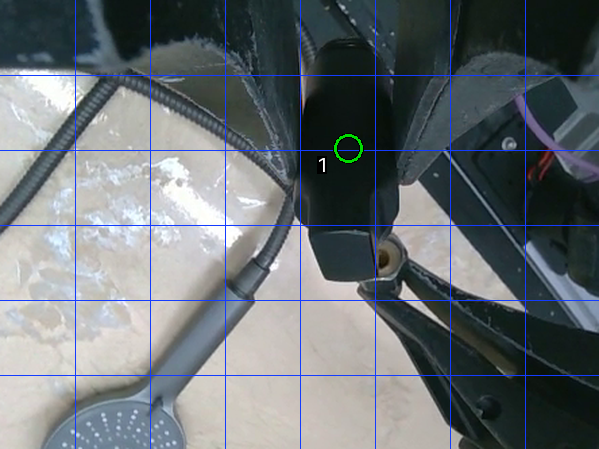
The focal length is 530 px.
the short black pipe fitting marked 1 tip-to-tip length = 0.063 meters
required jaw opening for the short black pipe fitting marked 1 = 0.023 meters
